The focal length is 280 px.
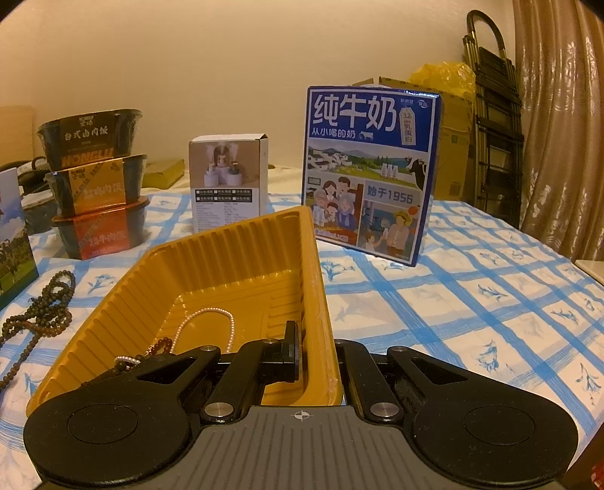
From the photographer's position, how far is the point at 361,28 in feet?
3.357

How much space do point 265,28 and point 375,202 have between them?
3.768ft

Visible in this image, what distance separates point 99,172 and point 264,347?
1.505 ft

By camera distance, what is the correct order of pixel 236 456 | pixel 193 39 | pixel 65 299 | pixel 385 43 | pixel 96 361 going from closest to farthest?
pixel 236 456 < pixel 96 361 < pixel 65 299 < pixel 193 39 < pixel 385 43

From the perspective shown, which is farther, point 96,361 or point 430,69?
point 430,69

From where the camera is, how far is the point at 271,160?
4.146 feet

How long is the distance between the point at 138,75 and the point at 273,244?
1.271m

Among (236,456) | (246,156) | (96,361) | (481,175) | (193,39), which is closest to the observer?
(236,456)

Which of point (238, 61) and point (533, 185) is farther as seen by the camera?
point (533, 185)

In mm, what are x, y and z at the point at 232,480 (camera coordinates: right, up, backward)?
(-11, -36, -35)

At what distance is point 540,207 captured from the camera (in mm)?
1221

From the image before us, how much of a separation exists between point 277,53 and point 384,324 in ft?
4.191

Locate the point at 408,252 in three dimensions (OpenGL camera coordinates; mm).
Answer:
(175, 13, -437)

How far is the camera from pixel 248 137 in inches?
18.37

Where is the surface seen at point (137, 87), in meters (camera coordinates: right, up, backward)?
(-0.760, 0.809, -0.962)

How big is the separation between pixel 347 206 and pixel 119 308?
14.85 inches

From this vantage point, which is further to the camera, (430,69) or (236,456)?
(430,69)

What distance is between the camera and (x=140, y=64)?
0.912 meters

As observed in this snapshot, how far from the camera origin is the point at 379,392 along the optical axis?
0.205 ft

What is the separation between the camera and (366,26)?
101.9 centimetres

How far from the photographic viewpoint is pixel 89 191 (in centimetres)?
37.0

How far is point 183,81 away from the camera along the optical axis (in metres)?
1.009

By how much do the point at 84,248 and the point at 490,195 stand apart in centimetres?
177.7
